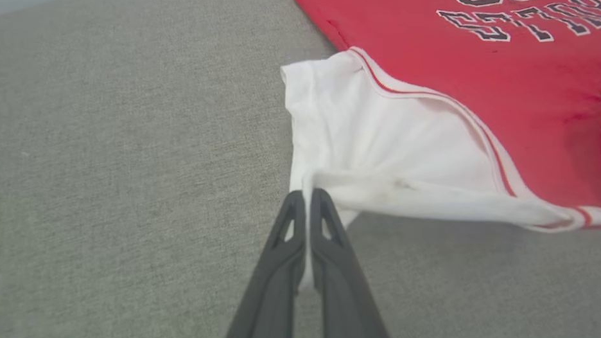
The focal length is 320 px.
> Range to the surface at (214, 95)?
The surface at (214, 95) is at a depth of 23.1 cm.
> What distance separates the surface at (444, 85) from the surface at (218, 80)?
Taking depth into account, the surface at (444, 85) and the surface at (218, 80) are 16.3 cm apart.
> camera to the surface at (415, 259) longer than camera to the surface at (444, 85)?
no
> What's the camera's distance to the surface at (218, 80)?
The camera sees the surface at (218, 80) at a depth of 24.0 cm.
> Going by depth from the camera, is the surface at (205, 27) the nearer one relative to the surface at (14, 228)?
no
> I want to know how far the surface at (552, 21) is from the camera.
The camera's distance to the surface at (552, 21) comes out to 26.0 cm.
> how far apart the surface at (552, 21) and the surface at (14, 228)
The distance of the surface at (552, 21) from the surface at (14, 228) is about 42.7 cm.
